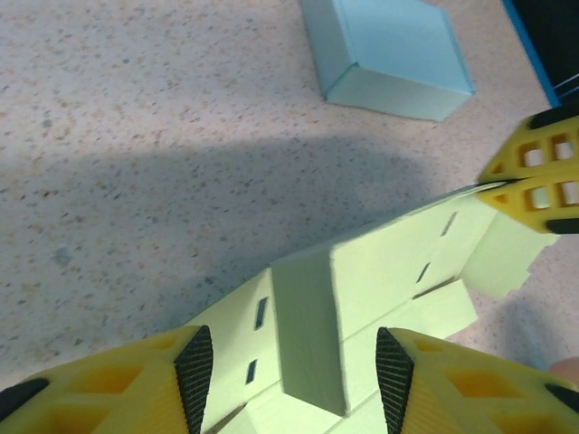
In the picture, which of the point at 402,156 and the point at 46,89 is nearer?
the point at 46,89

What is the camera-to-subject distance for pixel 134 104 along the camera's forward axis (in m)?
0.209

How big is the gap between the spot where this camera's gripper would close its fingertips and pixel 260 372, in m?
0.099

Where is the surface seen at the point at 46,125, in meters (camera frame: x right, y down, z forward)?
(-0.126, -0.048, 0.181)

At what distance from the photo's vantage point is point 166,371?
66 millimetres

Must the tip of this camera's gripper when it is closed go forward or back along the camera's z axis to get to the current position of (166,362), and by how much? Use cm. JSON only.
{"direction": "back", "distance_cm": 2.3}

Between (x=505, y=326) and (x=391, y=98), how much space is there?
22.8 cm

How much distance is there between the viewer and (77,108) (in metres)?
0.192

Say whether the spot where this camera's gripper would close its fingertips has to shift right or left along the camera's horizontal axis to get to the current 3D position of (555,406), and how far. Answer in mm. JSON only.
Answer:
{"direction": "right", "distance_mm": 41}

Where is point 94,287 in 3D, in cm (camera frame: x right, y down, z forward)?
(-9.5, 3.5, 17.0)

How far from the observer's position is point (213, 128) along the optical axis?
0.230 m

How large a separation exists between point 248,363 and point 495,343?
23.9 cm

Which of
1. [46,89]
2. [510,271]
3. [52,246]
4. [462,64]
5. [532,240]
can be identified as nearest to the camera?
[52,246]

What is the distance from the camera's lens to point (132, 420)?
0.053m

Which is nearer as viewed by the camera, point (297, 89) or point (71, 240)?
point (71, 240)

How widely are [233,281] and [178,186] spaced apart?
64mm

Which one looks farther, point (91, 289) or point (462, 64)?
point (462, 64)

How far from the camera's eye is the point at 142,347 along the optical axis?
0.076 meters

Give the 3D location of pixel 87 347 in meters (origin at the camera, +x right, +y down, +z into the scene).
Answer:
(-0.093, 0.061, 0.161)

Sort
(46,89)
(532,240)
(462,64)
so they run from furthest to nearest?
(462,64), (532,240), (46,89)

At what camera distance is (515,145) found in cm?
15.3

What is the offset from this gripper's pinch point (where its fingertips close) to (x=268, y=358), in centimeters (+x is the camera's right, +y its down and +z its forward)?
(-1.2, 3.8, 8.5)

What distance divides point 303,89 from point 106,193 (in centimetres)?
17.1

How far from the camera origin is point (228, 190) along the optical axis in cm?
22.2

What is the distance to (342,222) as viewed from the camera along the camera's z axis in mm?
259

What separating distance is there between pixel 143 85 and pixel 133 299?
12.9 centimetres

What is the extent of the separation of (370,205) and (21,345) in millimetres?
230
